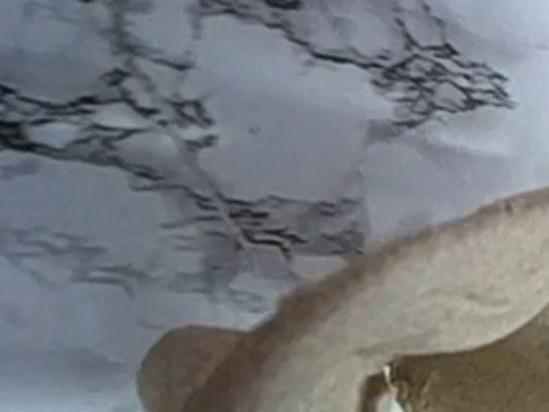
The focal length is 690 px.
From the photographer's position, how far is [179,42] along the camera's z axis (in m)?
0.147

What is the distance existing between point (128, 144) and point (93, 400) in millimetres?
55

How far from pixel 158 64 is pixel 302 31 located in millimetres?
41

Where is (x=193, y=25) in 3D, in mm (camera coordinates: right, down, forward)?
(-18, -40, 149)

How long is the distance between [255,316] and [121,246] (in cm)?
3.9

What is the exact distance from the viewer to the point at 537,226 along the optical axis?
79mm

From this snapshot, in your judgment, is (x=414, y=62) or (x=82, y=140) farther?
(x=414, y=62)

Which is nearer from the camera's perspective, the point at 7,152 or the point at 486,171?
the point at 7,152

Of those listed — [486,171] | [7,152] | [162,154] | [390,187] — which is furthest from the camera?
[486,171]

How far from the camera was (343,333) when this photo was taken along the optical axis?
67 millimetres

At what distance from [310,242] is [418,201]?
42 mm

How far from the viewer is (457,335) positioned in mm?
78

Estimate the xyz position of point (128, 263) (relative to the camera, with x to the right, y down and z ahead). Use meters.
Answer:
(-0.030, 0.012, 0.142)

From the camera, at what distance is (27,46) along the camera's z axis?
12.6 cm

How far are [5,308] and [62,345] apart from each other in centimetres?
1.5

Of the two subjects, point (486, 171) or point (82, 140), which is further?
point (486, 171)

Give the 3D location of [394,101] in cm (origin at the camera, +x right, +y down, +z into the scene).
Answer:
(3.3, -2.8, 18.9)

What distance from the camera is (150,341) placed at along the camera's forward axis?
14.7 cm

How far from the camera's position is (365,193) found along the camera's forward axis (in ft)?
0.604

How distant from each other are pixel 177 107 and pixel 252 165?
0.078 feet

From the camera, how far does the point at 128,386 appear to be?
144 mm

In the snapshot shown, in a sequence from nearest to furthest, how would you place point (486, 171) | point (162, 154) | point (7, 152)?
point (7, 152) → point (162, 154) → point (486, 171)

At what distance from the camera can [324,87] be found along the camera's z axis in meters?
0.173
